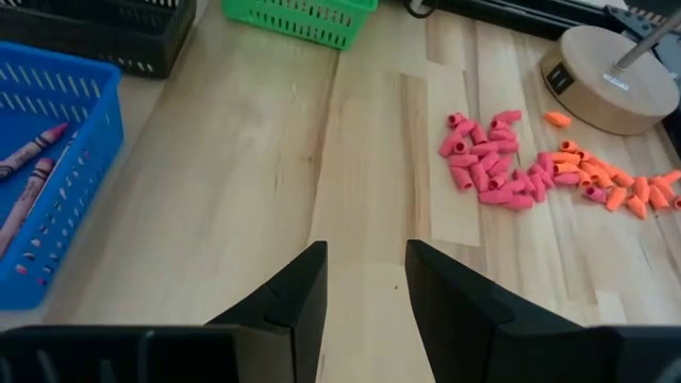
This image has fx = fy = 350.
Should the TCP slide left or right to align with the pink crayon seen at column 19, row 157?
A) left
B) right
A
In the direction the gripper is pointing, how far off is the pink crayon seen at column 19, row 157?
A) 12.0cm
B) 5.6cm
A
